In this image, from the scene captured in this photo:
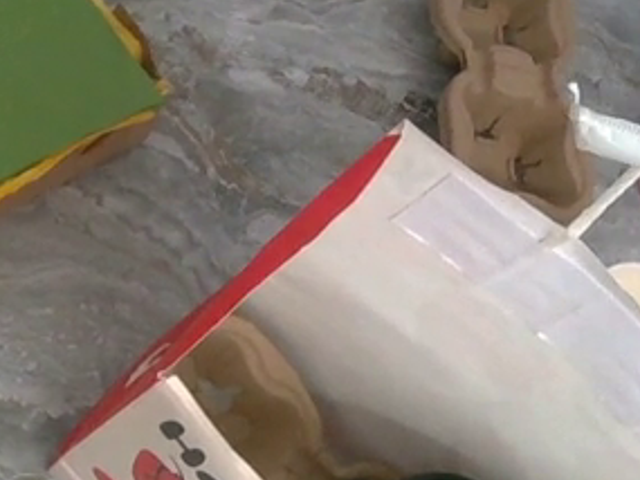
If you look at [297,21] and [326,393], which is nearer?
[326,393]

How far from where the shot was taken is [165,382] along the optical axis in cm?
21.5

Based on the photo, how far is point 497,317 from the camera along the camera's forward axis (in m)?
0.33

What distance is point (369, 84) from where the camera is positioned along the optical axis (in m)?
0.60

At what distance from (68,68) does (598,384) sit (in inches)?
11.77

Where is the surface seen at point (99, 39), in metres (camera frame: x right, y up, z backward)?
(-0.120, 0.109, -0.466)

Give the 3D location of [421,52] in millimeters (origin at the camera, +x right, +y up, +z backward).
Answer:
(72, 135, -631)

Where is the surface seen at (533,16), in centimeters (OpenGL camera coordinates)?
(15.5, 16.3, -63.7)

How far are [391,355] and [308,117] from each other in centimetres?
22.4

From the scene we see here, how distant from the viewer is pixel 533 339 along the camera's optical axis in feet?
1.08

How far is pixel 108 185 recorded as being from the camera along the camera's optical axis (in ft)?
1.65

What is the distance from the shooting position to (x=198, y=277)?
50.8cm

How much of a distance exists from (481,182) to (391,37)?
370 millimetres

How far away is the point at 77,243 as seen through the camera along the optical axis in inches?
19.11

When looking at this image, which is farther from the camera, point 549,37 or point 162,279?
point 549,37

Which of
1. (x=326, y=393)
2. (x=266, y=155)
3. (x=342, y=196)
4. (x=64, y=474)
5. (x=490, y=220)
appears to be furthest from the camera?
(x=266, y=155)

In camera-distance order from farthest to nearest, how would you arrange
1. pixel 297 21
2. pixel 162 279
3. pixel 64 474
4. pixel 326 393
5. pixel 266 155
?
pixel 297 21, pixel 266 155, pixel 162 279, pixel 326 393, pixel 64 474

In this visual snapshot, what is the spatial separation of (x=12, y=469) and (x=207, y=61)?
0.887ft

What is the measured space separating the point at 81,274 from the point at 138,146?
8.7 centimetres

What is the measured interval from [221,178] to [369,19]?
177 mm

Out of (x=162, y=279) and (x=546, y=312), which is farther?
(x=162, y=279)

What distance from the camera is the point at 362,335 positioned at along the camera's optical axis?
39.6cm

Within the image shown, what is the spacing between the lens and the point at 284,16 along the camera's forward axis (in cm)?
59.3
